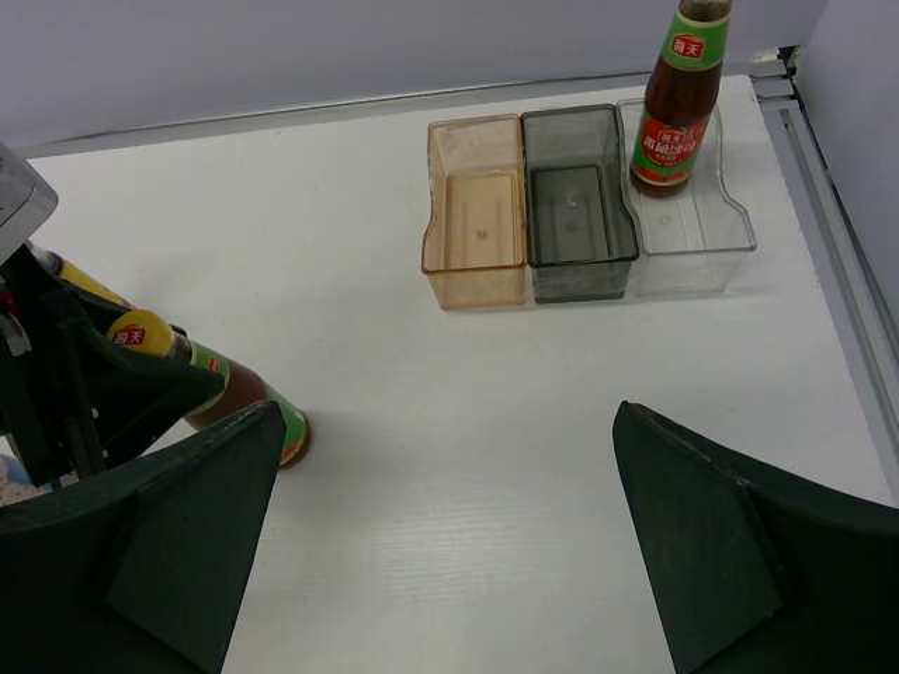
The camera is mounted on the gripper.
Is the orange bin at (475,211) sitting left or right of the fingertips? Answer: Right
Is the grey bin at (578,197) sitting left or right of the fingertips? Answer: Right
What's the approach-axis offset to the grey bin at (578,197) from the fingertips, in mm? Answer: 344 mm
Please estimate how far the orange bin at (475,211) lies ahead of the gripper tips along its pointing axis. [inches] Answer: 13.5 in
